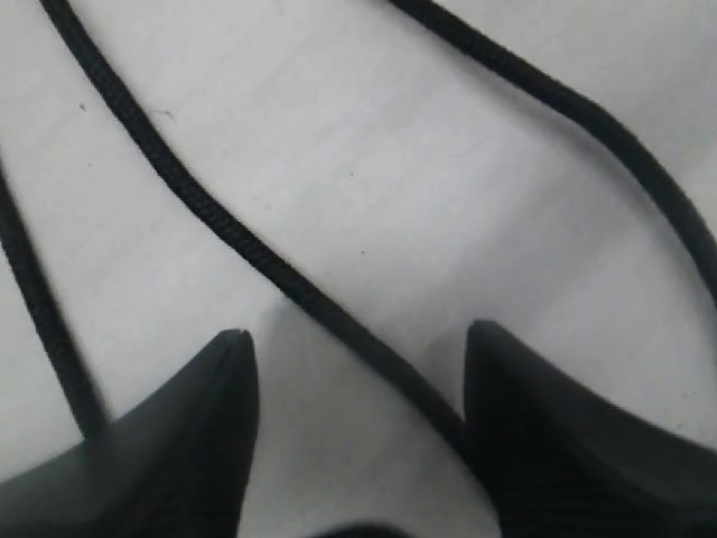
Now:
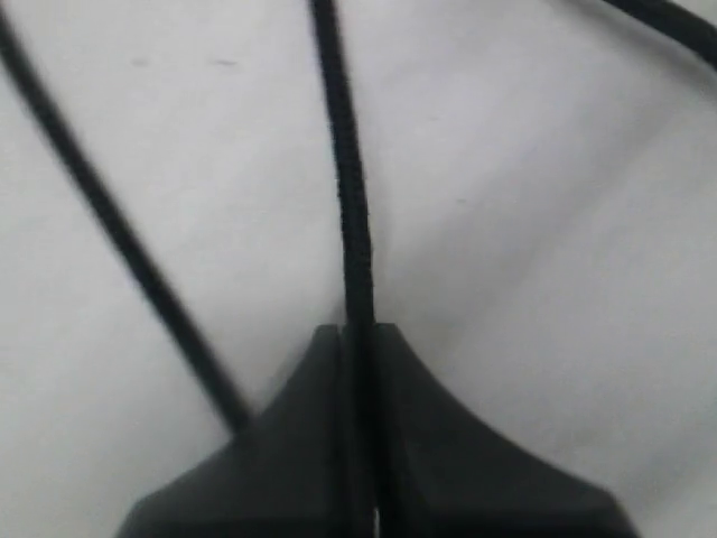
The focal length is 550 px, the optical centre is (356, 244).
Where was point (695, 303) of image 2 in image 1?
[585, 361]
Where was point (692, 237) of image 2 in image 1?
[583, 298]
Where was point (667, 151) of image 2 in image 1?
[559, 217]
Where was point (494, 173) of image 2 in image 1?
[403, 227]
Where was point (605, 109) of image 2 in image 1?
[505, 175]
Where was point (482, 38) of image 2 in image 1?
[396, 104]
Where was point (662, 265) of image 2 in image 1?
[555, 323]
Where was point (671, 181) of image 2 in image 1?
[563, 244]
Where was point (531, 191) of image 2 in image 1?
[436, 246]
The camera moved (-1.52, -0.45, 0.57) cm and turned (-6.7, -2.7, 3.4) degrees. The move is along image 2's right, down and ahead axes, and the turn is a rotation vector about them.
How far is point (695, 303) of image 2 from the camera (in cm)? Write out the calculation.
Match in image 1: (585, 361)
Lens distortion: small
Corrected for the turn = (585, 361) rotated by (6.7, 2.7, -3.4) degrees = (617, 282)
Shift in x = 617 - 695 = -78 px
Pixels from centre = 617 - 356 = 261 px
Depth = (focal length × move right - pixels from centre × move ahead) / shift = (550 × (-1.52) - 261 × 0.57) / (-78) = (-836 - 148.77) / (-78) = -984.77 / (-78) = 12.6 cm
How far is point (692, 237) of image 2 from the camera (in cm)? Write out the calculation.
Match in image 1: (583, 298)
Lens distortion: small
Corrected for the turn = (583, 298) rotated by (6.7, 2.7, -3.4) degrees = (614, 219)
Shift in x = 614 - 692 = -78 px
Pixels from centre = 614 - 356 = 258 px
Depth = (focal length × move right - pixels from centre × move ahead) / shift = (550 × (-1.52) - 258 × 0.57) / (-78) = (-836 - 147.06) / (-78) = -983.06 / (-78) = 12.6 cm
